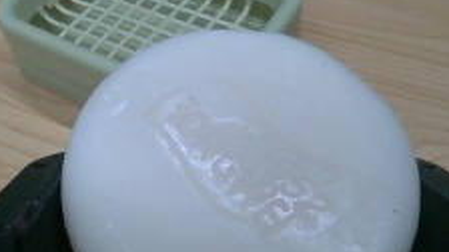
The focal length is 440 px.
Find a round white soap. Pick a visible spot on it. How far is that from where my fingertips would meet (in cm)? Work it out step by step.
Where the fingertips would meet: pixel (226, 189), depth ≈ 11.2 cm
Round white soap: pixel (241, 181), depth ≈ 6.9 cm
Forward = object depth - fingertip depth = 6.9 - 11.2 = -4.3 cm
Right of the fingertips ≈ -0.1 cm
Down from the fingertips ≈ -0.4 cm
Total distance = √(forward² + right² + down²) = √((-4.3)² + (-0.1)² + (-0.4)²) = 4.3 cm
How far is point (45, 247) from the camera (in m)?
0.076
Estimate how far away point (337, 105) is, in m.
0.076
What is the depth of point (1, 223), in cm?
6.8
